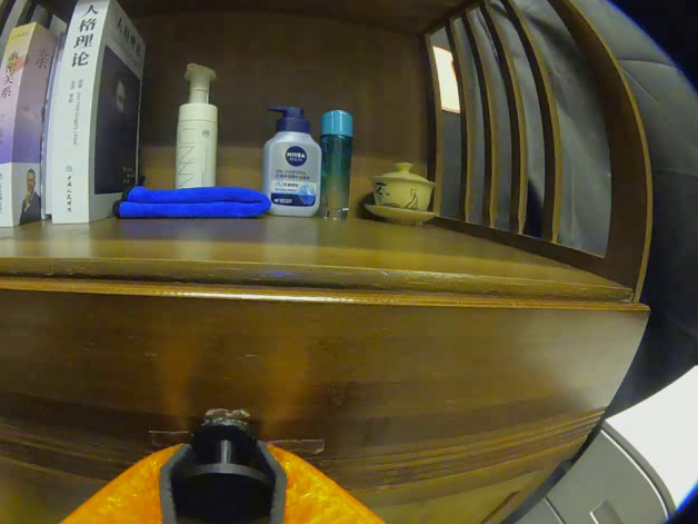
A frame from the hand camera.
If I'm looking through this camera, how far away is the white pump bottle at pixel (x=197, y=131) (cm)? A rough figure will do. 33 cm
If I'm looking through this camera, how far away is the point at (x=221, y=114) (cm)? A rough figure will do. 42 cm
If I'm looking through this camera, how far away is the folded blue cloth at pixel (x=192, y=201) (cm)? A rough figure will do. 29 cm
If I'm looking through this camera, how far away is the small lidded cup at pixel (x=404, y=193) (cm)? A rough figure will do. 41 cm
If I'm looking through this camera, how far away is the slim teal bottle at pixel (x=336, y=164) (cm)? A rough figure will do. 38 cm
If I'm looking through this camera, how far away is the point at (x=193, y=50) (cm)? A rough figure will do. 39 cm
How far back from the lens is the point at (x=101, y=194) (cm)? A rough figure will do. 26 cm
